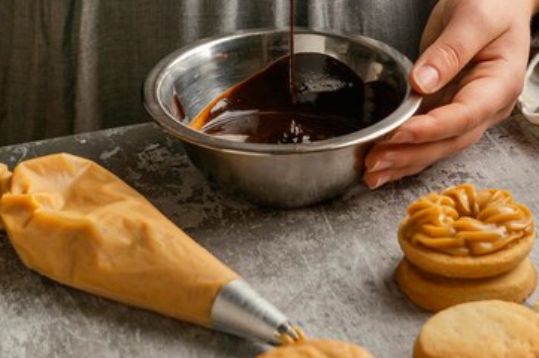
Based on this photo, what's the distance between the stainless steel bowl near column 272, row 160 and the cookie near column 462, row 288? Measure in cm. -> 10.6cm
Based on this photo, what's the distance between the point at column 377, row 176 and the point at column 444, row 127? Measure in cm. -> 4.2cm
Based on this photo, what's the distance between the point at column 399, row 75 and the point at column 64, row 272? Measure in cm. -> 20.2cm
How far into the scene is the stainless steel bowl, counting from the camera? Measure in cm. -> 80.2cm
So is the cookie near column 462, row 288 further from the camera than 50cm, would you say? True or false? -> True
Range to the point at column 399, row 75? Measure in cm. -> 87.7cm
